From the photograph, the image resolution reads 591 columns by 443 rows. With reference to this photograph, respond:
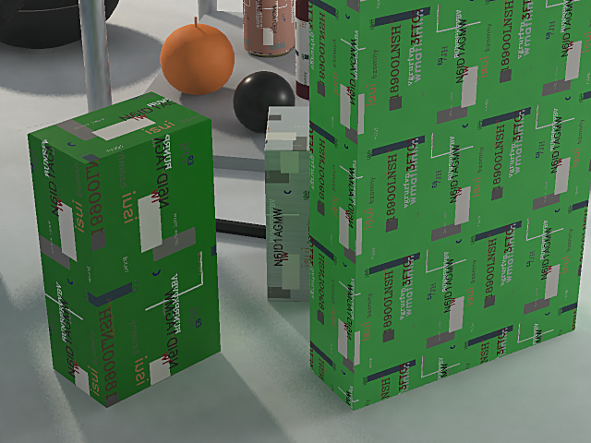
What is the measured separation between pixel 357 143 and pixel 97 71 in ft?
1.449

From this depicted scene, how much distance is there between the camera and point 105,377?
2.925 feet

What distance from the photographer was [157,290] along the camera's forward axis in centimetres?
89.6

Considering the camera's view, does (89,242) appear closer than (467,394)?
Yes

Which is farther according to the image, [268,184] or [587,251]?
[587,251]

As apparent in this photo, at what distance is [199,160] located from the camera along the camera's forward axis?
0.881 metres

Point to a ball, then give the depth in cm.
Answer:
(260, 98), 121.6 cm

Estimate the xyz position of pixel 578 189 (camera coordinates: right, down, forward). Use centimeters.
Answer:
(19.1, -2.1, 92.1)

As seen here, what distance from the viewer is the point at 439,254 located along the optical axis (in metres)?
0.878

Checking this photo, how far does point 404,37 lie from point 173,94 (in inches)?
22.57

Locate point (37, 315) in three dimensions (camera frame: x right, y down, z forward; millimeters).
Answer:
(-190, 69, 1005)

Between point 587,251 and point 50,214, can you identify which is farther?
point 587,251

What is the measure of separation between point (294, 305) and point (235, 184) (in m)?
0.207

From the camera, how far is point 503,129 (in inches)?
33.93

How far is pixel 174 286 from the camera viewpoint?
90.6 cm

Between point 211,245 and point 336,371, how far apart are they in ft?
0.389

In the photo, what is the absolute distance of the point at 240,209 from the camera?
3.766ft

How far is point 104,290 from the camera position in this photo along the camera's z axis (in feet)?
2.834
